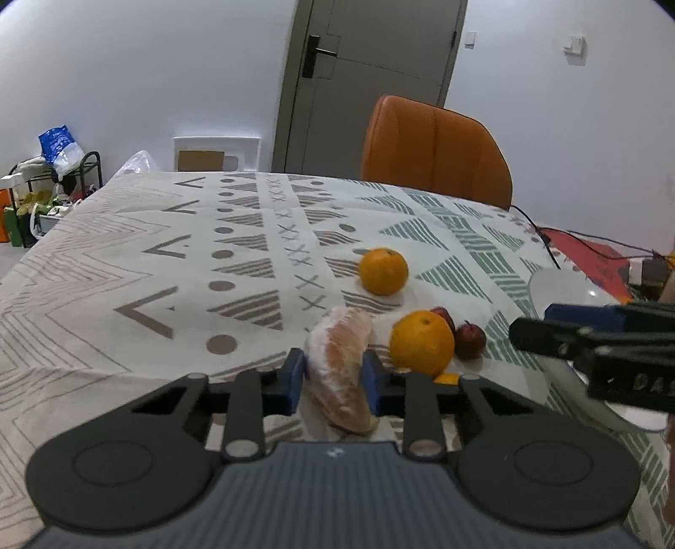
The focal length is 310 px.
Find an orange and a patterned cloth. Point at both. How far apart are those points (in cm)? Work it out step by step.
Orange: pixel (383, 267), depth ~ 23.4 cm
Patterned cloth: pixel (169, 275), depth ~ 21.2 cm
Gap across the image ~ 16.0 cm
Depth gap = 23.4 - 21.2 = 2.2 cm
Straight-line distance = sqrt(gap across the image**2 + depth gap**2) = sqrt(16.0**2 + 2.2**2) = 16.2 cm
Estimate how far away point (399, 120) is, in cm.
64.7
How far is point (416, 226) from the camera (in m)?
0.362
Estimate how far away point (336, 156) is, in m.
1.590
